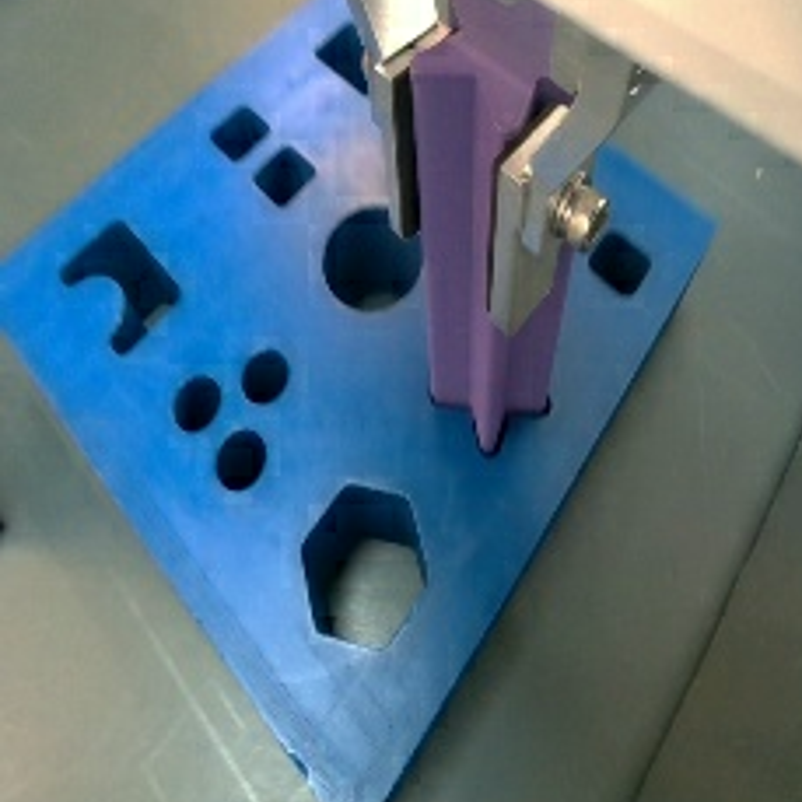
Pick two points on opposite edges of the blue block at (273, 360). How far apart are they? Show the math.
Actual size ≈ 23.6 cm
Edge pixels: (46, 226), (549, 524)
Size in the image = √((549 - 46)² + (524 - 226)²) = 585 px
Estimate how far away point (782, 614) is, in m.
0.205
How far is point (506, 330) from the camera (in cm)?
14.3
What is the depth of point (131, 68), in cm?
35.5
